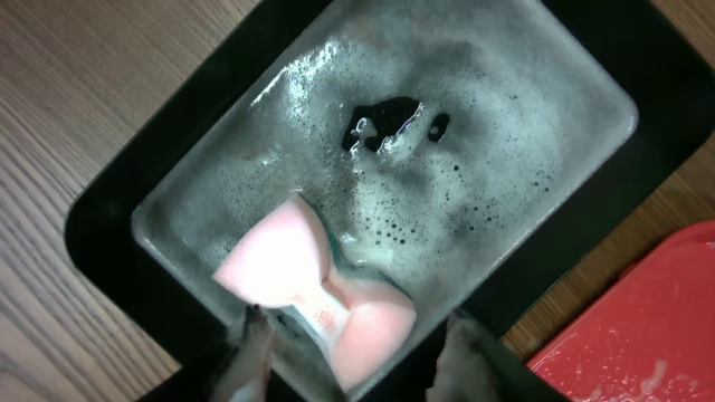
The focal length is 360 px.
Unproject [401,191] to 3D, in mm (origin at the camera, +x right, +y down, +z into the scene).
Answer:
(24, -6, 204)

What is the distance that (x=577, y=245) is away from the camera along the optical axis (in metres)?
0.175

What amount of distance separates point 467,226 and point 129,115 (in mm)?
203

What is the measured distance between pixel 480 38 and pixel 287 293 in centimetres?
17.1

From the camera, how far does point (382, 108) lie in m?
0.202

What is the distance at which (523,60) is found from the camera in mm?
200

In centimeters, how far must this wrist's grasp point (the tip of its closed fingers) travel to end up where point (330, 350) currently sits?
10.0

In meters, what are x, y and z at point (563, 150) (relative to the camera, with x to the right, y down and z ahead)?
(0.115, -0.029, 0.202)

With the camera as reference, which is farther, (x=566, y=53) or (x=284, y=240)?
(x=566, y=53)

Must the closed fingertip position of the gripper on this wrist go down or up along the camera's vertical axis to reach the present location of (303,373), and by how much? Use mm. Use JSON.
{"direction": "down", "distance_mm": 67}

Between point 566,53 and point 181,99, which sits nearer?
point 181,99

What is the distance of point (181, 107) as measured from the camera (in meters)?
0.171

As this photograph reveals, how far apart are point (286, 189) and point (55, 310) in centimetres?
15.7

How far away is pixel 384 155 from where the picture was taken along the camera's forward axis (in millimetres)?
203

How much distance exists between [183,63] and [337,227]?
0.417 feet

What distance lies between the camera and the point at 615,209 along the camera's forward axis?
0.173 m

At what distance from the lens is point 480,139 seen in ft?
0.664

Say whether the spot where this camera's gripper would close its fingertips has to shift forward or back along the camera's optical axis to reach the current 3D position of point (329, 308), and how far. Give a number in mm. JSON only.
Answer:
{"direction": "forward", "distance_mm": 86}

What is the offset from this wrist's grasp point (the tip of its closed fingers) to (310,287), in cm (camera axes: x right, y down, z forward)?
(-2.3, 0.9, 8.5)

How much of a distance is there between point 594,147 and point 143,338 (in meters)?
0.284

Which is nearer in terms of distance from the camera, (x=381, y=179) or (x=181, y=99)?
(x=181, y=99)

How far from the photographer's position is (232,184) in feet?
0.671

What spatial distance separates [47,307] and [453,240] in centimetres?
24.2

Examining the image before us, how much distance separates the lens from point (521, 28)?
19.9 cm

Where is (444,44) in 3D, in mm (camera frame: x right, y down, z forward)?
(47, -88, 200)
